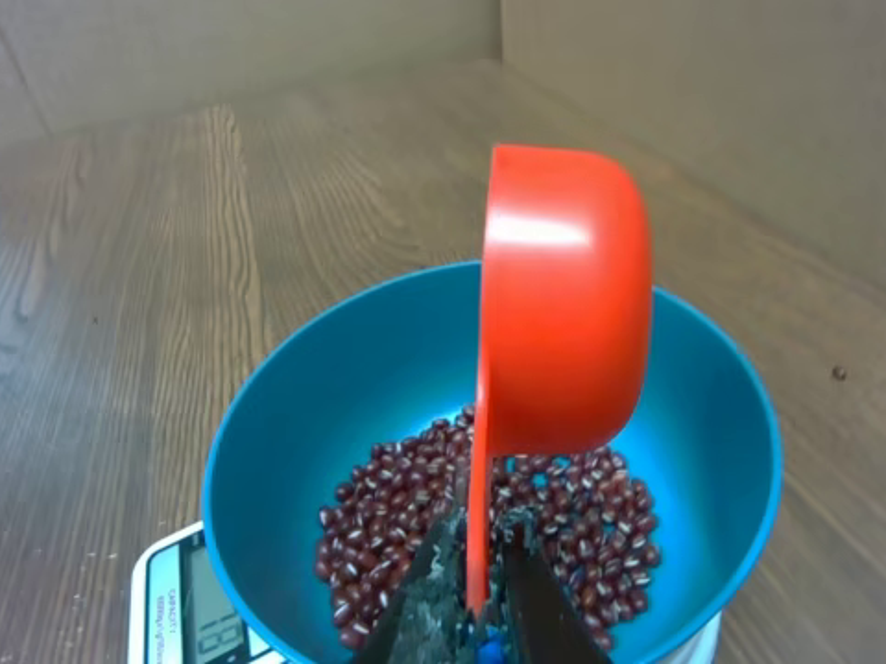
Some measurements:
**How far forward of the tool tip is the white scale near (x=187, y=629), along the tool axis? A rough figure will do.**
~83 millimetres

**How far forward of the tool tip is the blue bowl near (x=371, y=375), along the tool axis? A rough figure will do.**
~143 millimetres

**How far forward of the tool tip is the scoop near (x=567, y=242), along the tool axis? A rough figure will do.**
~23 millimetres

**In this picture, the blue bowl is left of the gripper or right?**
Left

**Relative to the TCP, is the scoop off to the right?**
Yes

